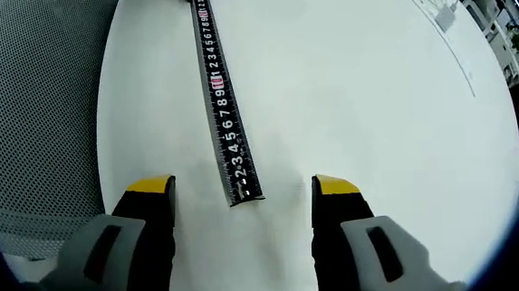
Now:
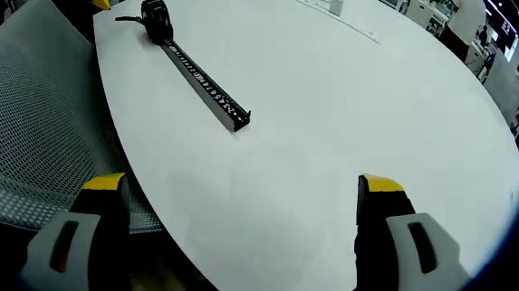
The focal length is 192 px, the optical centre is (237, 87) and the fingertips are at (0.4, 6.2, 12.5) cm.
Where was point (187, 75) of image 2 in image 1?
[204, 65]
